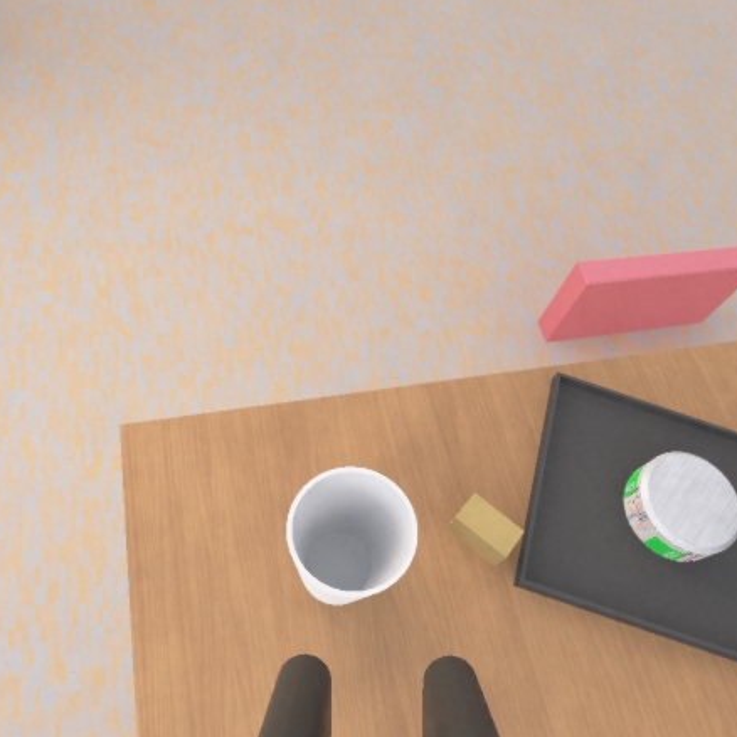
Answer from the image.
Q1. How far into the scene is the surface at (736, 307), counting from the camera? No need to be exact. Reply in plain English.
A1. The estimated depth of the surface at (736, 307) from the camera is 1.7 m.

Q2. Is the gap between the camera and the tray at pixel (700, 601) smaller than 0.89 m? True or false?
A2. True

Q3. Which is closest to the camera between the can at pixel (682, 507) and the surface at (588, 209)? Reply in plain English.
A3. The can at pixel (682, 507) and the surface at (588, 209) differ in depth, and the closer of them is the can at pixel (682, 507).

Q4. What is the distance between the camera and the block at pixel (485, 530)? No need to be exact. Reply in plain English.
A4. The estimated depth of the block at pixel (485, 530) from the camera is 0.5 m.

